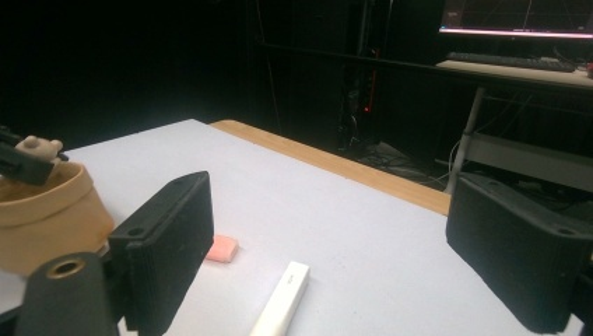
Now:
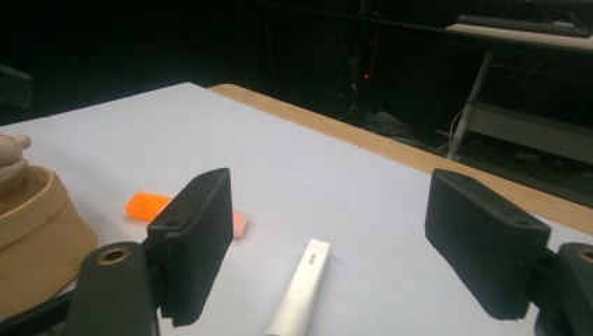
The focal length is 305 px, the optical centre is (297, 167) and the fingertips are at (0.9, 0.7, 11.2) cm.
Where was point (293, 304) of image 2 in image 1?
[269, 321]
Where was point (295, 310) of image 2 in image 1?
[270, 326]
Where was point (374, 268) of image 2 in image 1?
[350, 288]
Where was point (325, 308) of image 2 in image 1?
[300, 325]
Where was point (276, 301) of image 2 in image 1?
[254, 319]
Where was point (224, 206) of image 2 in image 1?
[200, 213]
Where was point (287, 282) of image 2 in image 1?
[266, 301]
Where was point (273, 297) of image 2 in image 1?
[252, 316]
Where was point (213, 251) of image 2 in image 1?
[185, 259]
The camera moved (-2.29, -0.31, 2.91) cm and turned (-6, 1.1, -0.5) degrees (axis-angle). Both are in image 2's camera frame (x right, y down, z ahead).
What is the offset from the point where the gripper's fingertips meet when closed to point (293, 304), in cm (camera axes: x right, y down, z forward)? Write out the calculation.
In image 1: (269, 321)
Lens distortion: small
With the camera's turn undone = (269, 321) rotated by (6, -1.1, 0.5) degrees = (263, 283)
Shift in x = 263 - 293 = -30 px
Pixels from centre = 263 - 297 = -34 px
Depth = (focal length · move right - pixels from centre · move ahead) / shift = (305 · (-2.29) - (-34) · 2.91) / (-30) = (-698.45 - (-98.94)) / (-30) = -599.51 / (-30) = 20.0 cm
Right of the camera = (x - centre x) · depth / focal length = (293 - 297) · 20.0 / 305 = -0.3 cm
Down from the camera = (y - centre y) · depth / focal length = (304 - 167) · 20.0 / 305 = 9.0 cm
From the fingertips = (right, down, depth) - fingertips = (-0.3, 9.0, 20.0) - (0.9, 0.7, 11.2) = (-1.2, 8.3, 8.8) cm
Would the fingertips close on that exact spot? no
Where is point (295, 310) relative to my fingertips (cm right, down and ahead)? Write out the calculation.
In image 1: (270, 326)
Lens distortion: small
With the camera's turn undone = (270, 326) rotated by (6, -1.1, 0.5) degrees = (264, 287)
Shift in x = 264 - 295 = -31 px
Pixels from centre = 264 - 297 = -33 px
Depth = (focal length · move right - pixels from centre · move ahead) / shift = (305 · (-2.29) - (-33) · 2.91) / (-31) = (-698.45 - (-96.03)) / (-31) = -602.42 / (-31) = 19.4 cm
Right of the camera = (x - centre x) · depth / focal length = (295 - 297) · 19.4 / 305 = -0.1 cm
Down from the camera = (y - centre y) · depth / focal length = (310 - 167) · 19.4 / 305 = 9.1 cm
From the fingertips = (right, down, depth) - fingertips = (-0.1, 9.1, 19.4) - (0.9, 0.7, 11.2) = (-1.0, 8.4, 8.2) cm
Would the fingertips close on that exact spot? no
